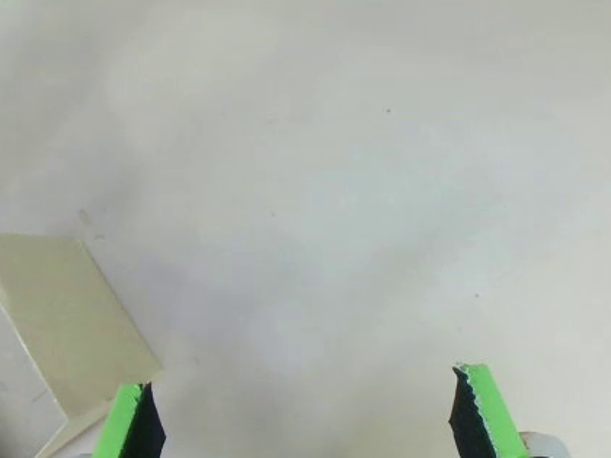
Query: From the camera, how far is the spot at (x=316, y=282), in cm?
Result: 24.2 cm
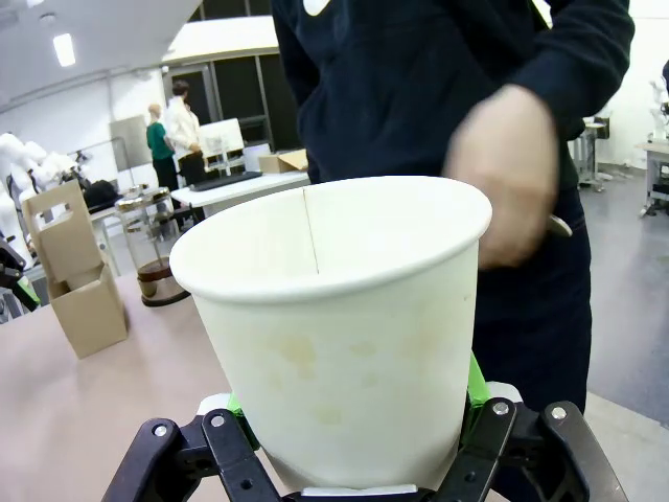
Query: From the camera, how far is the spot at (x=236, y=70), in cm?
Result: 609.2 cm
